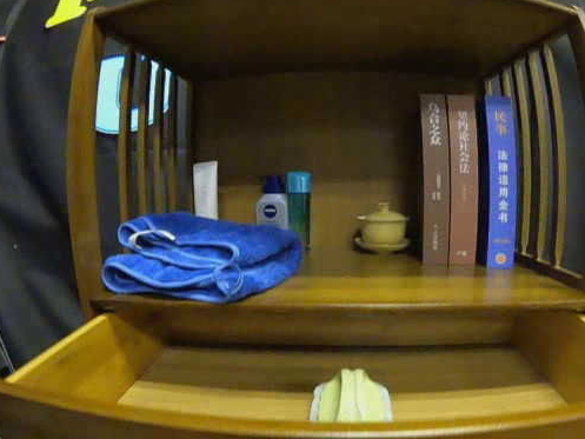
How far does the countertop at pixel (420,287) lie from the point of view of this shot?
15 in
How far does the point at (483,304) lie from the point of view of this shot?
12 in
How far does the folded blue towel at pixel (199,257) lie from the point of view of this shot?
15 in
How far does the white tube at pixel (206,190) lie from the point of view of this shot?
24 in
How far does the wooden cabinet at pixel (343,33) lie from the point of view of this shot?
19 in
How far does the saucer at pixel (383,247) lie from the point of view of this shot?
23 in
